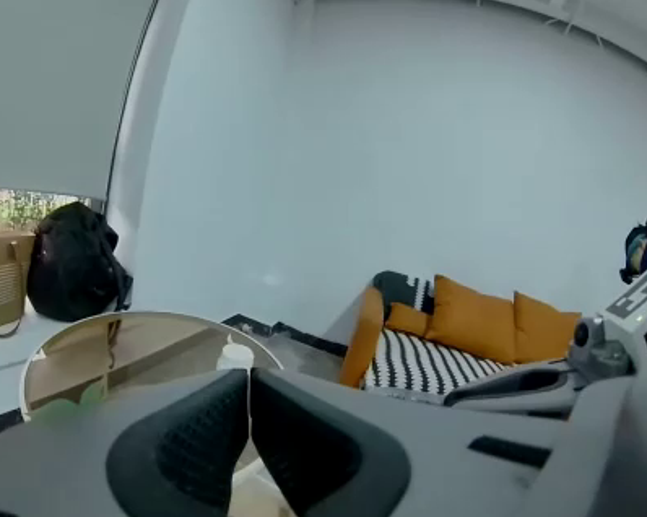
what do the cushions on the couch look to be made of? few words Some kind of fabric
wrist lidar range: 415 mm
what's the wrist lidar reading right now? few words 415 mm
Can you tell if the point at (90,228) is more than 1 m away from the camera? no
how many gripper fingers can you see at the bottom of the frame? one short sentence There are two gripper fingers.
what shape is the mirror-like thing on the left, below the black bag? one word Round
